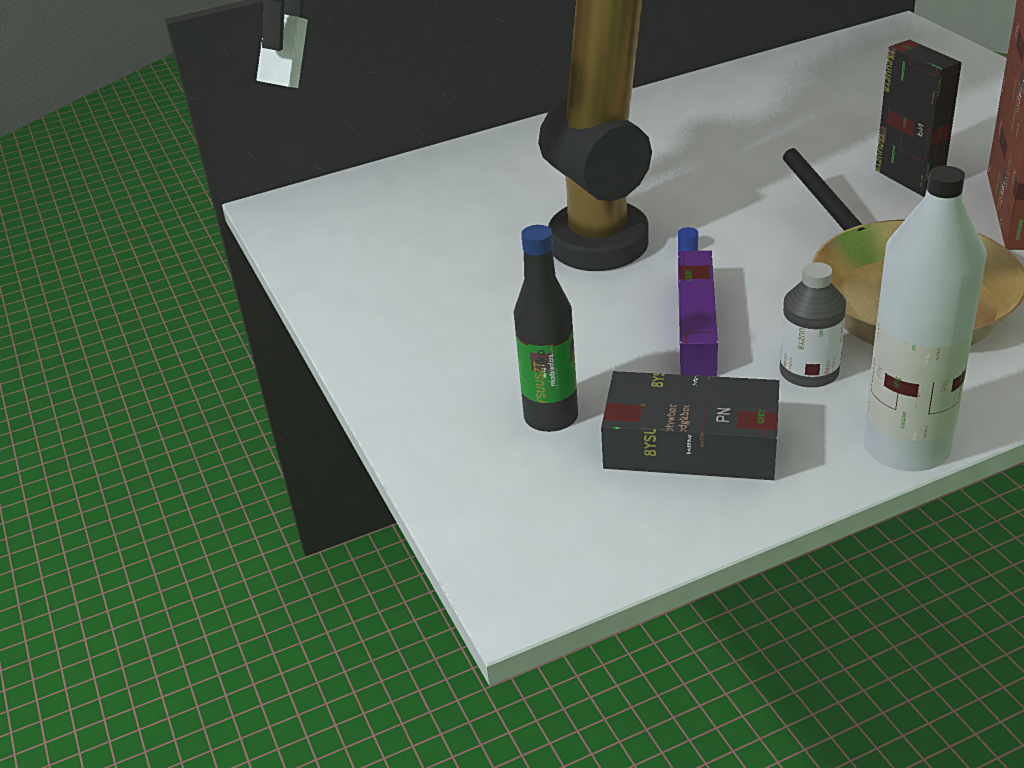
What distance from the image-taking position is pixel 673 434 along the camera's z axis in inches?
49.13

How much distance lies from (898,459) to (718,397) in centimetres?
18.8

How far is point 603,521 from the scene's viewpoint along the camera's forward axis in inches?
48.62

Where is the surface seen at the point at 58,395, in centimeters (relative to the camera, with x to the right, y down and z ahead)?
(-97.1, 2.5, 268.6)

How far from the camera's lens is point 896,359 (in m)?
1.186

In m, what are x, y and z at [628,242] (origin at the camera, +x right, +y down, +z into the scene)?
(0.146, -0.178, 1.574)

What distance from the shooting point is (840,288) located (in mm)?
1509

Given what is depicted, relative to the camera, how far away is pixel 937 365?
1.173m

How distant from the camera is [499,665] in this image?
111.3 cm

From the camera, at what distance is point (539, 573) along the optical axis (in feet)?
3.894

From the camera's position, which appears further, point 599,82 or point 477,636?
point 599,82

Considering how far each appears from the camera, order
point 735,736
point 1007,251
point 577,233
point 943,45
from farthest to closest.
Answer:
point 943,45, point 735,736, point 577,233, point 1007,251

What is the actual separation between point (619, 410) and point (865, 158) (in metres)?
0.707

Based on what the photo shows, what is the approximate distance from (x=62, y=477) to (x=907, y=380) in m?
1.807

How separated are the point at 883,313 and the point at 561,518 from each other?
14.42 inches

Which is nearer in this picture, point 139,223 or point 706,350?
point 706,350

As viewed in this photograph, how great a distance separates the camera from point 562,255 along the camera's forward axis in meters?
1.595

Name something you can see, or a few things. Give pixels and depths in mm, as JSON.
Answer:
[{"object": "box", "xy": [286, 58], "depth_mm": 1266}]
